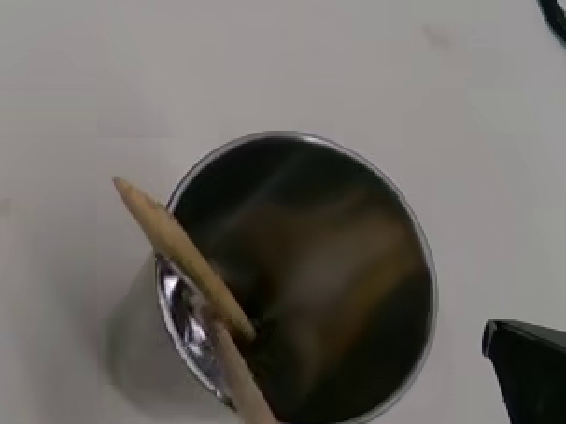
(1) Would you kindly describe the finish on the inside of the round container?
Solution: Smooth and shiny, with blurry reflections.
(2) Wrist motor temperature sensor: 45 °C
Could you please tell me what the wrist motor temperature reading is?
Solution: 45 °C
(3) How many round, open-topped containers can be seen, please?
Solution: There is one round, open-topped container.
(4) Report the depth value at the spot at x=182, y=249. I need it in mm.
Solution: About 135 mm
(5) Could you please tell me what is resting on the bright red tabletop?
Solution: The surface is actually whitish-grey.
